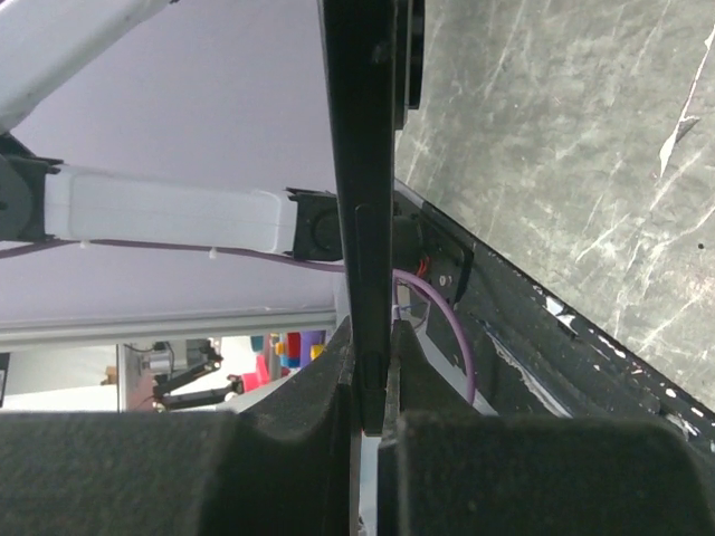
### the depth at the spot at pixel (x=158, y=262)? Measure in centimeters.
74.7 centimeters, roughly.

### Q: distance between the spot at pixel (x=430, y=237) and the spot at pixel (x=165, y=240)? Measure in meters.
The distance is about 0.246 meters.

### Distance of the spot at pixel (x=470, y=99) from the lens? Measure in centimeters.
43.8 centimeters from the camera.

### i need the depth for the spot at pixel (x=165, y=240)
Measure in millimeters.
Roughly 420 millimeters.

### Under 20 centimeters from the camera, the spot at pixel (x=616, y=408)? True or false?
false

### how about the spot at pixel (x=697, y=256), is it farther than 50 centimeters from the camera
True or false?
false

